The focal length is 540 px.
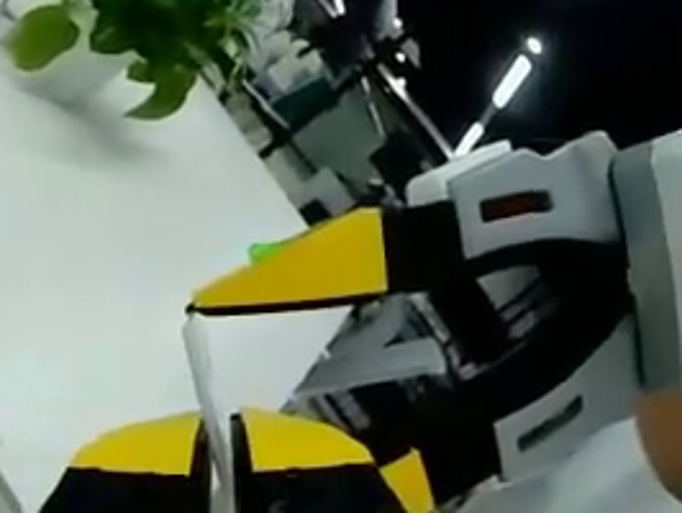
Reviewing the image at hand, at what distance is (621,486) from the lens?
1.857m

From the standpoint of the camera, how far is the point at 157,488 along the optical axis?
0.077 meters

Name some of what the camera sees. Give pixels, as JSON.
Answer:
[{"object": "thin clear divider", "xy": [198, 378]}]

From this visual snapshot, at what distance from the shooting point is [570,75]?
4.020m

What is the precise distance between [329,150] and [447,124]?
1.335 metres

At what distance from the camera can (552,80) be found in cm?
426.5

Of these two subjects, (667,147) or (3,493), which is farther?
(3,493)

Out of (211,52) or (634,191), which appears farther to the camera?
(211,52)

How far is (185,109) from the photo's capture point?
1.278 metres

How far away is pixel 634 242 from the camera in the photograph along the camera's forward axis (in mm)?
147

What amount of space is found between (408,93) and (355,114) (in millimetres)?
668

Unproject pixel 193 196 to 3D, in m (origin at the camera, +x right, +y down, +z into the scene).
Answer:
(-0.250, -0.102, 0.891)

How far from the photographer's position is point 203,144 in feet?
3.951

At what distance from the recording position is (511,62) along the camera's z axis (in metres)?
4.574

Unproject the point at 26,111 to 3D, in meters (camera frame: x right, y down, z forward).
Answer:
(-0.346, -0.157, 0.511)

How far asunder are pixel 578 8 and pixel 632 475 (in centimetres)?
308.0

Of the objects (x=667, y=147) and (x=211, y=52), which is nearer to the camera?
(x=667, y=147)

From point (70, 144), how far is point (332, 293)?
562 millimetres
